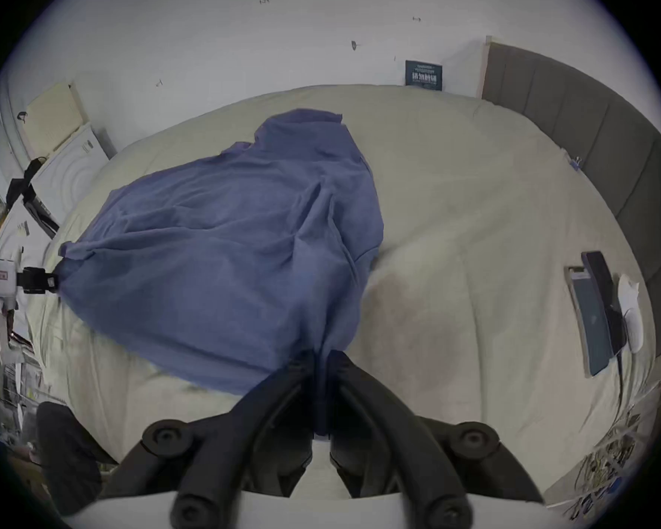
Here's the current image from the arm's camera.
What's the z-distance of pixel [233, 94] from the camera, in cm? 71.2 cm
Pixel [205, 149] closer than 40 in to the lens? yes
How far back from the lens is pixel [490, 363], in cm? 12.9 cm
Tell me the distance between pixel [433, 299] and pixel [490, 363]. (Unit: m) 0.076 m
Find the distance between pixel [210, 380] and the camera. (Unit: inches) 5.5 in
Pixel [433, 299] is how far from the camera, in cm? 16.3 cm
